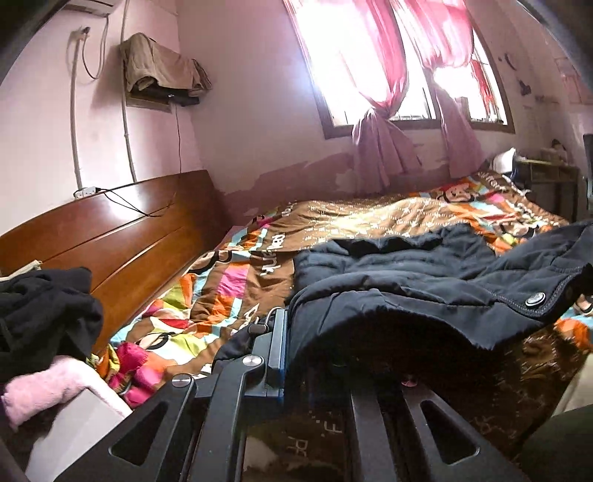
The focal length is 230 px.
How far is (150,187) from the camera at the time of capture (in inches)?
36.01

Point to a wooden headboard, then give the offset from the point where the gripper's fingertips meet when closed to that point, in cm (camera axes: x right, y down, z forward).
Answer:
[111,233], offset (-68.7, -12.6, 52.6)

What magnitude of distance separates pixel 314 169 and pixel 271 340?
1.546 metres

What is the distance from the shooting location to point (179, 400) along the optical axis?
53 mm

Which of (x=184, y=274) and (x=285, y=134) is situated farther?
(x=285, y=134)

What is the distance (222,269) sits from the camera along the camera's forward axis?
821mm

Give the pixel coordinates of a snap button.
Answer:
[535, 298]

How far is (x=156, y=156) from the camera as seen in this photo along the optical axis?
1.044m

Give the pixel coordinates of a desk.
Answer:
[548, 174]

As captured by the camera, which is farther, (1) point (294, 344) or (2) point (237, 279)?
(2) point (237, 279)

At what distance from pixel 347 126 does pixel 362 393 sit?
5.285ft

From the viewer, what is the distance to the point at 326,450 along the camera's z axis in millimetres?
203

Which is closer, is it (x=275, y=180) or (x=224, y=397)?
(x=224, y=397)

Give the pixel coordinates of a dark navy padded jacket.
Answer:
(426, 274)

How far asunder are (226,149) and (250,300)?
128.3 cm

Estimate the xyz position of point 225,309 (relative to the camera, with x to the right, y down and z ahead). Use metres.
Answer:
(-0.205, 0.160, 0.669)

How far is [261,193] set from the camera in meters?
1.611

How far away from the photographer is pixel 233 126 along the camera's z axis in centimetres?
142.6

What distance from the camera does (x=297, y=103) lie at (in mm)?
1315

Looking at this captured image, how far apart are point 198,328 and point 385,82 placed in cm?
173.4

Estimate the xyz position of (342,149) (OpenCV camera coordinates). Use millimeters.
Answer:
(336, -730, 1403)
